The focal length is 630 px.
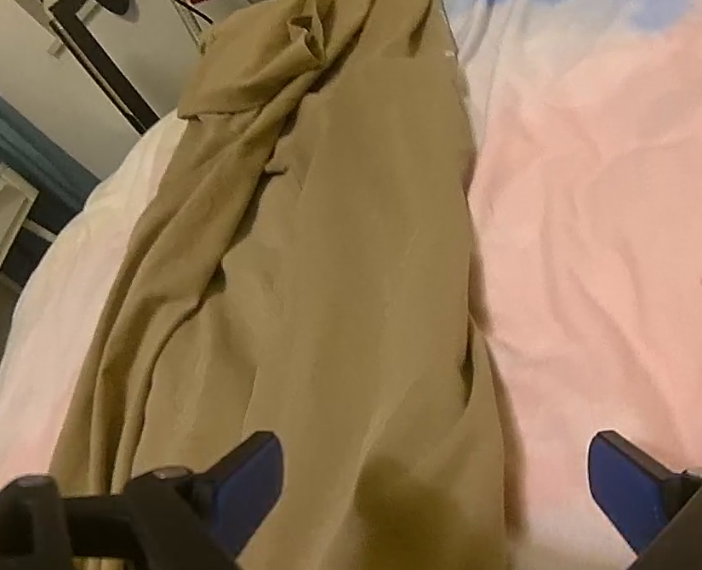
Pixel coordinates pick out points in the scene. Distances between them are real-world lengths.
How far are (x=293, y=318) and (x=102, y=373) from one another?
0.498ft

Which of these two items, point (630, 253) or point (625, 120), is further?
point (625, 120)

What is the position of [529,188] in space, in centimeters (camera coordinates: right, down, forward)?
(7.8, -4.3, 26.8)

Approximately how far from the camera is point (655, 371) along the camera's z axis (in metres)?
0.180

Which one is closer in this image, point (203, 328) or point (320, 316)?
point (320, 316)

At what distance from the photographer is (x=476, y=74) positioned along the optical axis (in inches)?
14.03

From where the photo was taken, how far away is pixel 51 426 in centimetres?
47.8

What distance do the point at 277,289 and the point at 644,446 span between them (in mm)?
193

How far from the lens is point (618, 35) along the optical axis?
0.291 meters

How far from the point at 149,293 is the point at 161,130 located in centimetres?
38.6

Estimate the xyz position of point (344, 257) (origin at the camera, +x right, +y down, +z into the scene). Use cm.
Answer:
(-0.3, -1.2, 28.2)

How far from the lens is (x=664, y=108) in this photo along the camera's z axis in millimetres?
240

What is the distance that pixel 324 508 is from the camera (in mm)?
214

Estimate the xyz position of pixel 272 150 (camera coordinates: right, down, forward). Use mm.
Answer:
(-55, -92, 428)

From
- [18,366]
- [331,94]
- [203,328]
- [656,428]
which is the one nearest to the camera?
[656,428]

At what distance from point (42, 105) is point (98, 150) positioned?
254 millimetres

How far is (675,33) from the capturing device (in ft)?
0.864

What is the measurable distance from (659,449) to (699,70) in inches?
6.91

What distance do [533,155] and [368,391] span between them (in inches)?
5.33

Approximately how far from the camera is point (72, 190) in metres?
1.978

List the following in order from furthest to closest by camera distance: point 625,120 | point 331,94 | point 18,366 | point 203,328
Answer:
point 18,366 > point 331,94 > point 203,328 > point 625,120

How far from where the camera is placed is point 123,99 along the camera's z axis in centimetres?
124.9

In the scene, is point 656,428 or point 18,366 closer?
point 656,428
